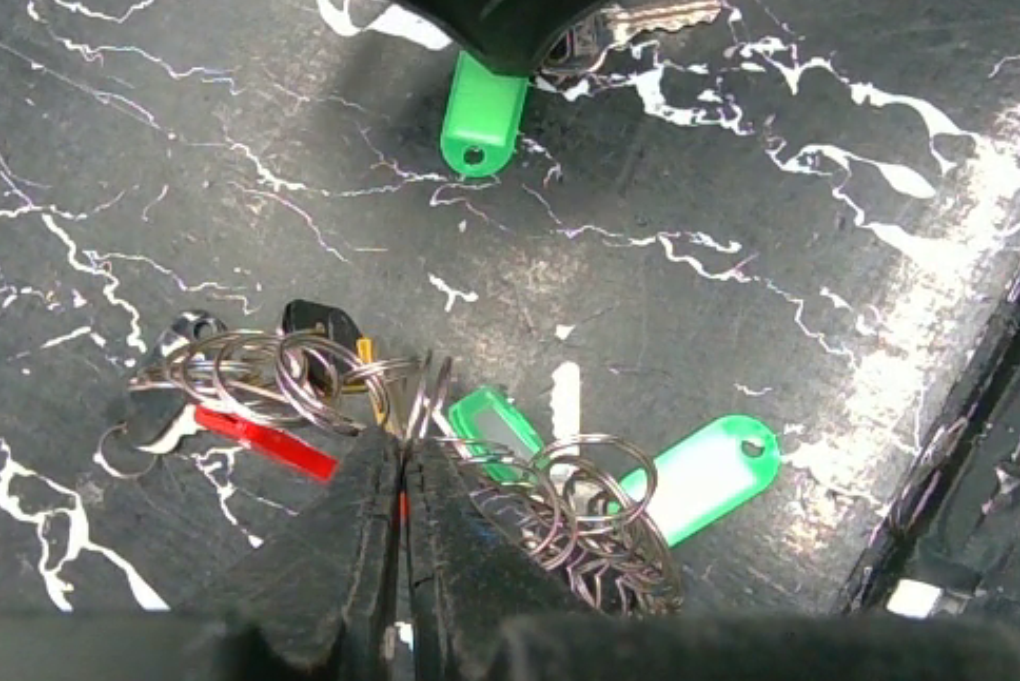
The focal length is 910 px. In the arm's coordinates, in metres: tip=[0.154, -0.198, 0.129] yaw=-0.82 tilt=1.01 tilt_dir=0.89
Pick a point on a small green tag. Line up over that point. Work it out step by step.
Small green tag: pixel (485, 108)
Going straight down, the gripper lands at: (493, 446)
Offset right in the image ≈ 0.000 m
Offset up in the image ≈ 0.096 m
Image right, in the arm's axes = (cos(yaw), sin(yaw)) = (cos(-0.82), sin(-0.82)) = (0.682, -0.731)
Image up, in the arm's axes = (-sin(yaw), cos(yaw)) = (0.731, 0.682)
Move = offset right × image right + offset up × image up = 0.000 × (0.682, -0.731) + 0.096 × (0.731, 0.682) = (0.070, 0.065) m
New position = tip + move = (0.154, -0.198) + (0.070, 0.065) = (0.224, -0.133) m
Length of the move = √(0.070² + 0.065²) = 0.096 m
Lined up to begin with (within 0.02 m)? 0.096 ≥ 0.02, so no
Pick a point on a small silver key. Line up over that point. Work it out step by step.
Small silver key: pixel (591, 53)
Going straight down, the gripper lands at: (493, 446)
Offset right in the image ≈ 0.031 m
Offset up in the image ≈ 0.114 m
Image right, in the arm's axes = (cos(yaw), sin(yaw)) = (cos(-0.82), sin(-0.82)) = (0.682, -0.731)
Image up, in the arm's axes = (-sin(yaw), cos(yaw)) = (0.731, 0.682)
Move = offset right × image right + offset up × image up = 0.031 × (0.682, -0.731) + 0.114 × (0.731, 0.682) = (0.104, 0.055) m
New position = tip + move = (0.154, -0.198) + (0.104, 0.055) = (0.258, -0.143) m
Length of the move = √(0.104² + 0.055²) = 0.118 m
Lined up to begin with (within 0.02 m)? 0.118 ≥ 0.02, so no
